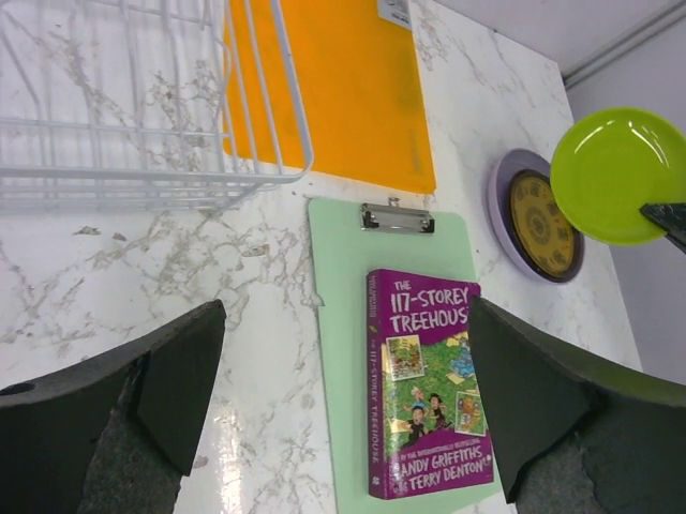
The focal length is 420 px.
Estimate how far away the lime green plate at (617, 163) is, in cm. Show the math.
Physical size ≈ 14.7 cm
Edge pixels: (618, 108), (618, 243)
Size in pixels = 243 − 108 = 135 px
Depth = focal length × physical size ÷ size in pixels = 420 × 14.7 ÷ 135 = 45.7 cm
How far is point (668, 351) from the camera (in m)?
0.692
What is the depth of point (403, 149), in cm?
47.3
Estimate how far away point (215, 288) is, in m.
0.336
